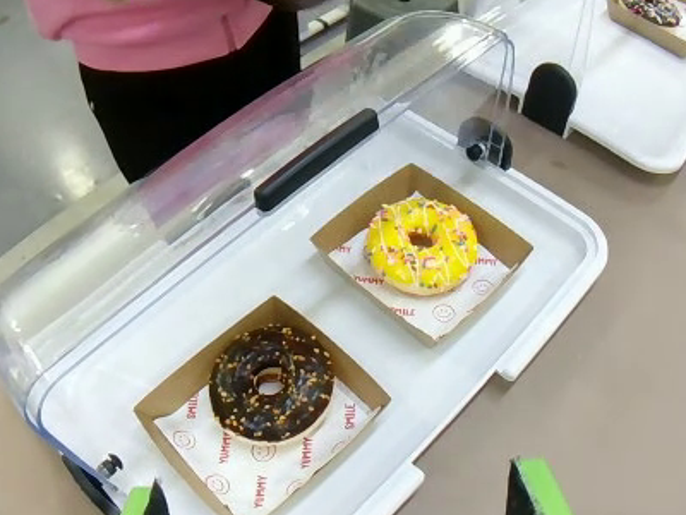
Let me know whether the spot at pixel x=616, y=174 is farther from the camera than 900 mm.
no
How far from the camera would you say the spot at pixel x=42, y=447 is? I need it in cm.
45.4 cm or so.
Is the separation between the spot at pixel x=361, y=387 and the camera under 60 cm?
yes
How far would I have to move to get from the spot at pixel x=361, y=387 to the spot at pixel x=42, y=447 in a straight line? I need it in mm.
The distance is about 268 mm.
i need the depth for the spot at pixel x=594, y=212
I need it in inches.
It's 22.7 in away.
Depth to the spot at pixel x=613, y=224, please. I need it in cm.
Its depth is about 56.7 cm.
